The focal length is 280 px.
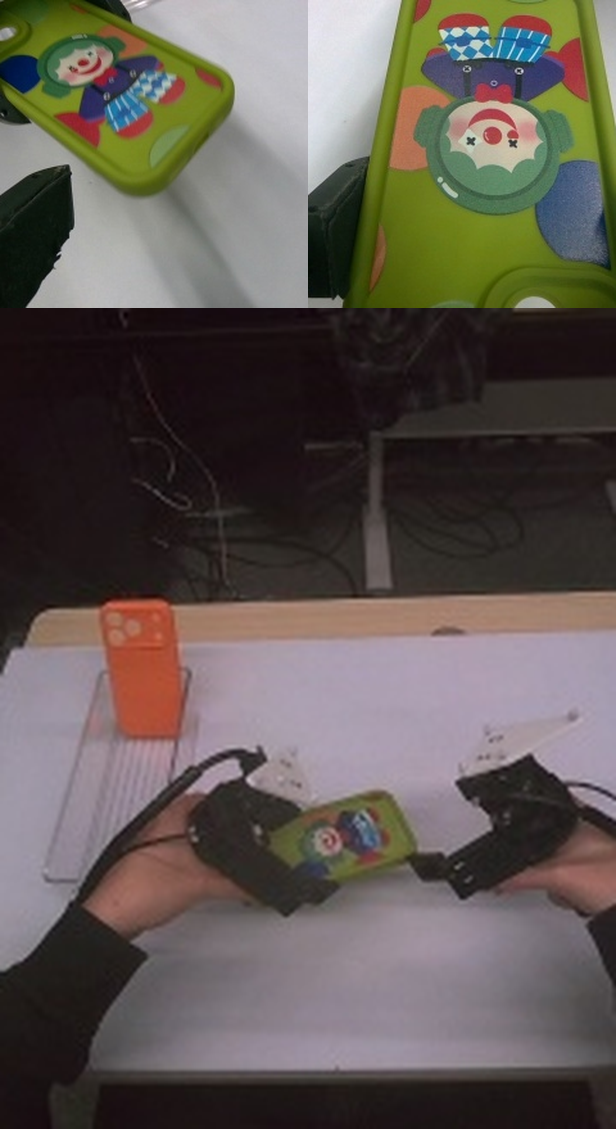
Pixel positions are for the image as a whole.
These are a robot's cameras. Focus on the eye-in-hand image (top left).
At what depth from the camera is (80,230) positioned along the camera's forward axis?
191mm

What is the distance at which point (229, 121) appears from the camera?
0.703 ft

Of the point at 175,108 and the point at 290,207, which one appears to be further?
the point at 290,207

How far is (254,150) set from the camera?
19.8 cm

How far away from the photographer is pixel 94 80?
137 millimetres

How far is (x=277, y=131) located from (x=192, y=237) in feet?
0.335

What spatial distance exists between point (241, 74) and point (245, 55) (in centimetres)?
2.4

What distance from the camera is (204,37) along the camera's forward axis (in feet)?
0.875

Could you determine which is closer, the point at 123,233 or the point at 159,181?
the point at 159,181

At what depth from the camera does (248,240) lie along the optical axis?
0.553 feet

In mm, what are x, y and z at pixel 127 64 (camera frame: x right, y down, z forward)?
(-13, -44, 140)

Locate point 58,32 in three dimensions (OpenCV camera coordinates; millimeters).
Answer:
(-52, -66, 156)

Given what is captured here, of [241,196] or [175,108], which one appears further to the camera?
[241,196]

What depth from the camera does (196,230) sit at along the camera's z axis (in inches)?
6.97

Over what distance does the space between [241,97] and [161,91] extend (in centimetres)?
11.8

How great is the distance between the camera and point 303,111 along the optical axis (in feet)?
0.683

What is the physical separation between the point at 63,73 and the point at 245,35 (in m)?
0.192
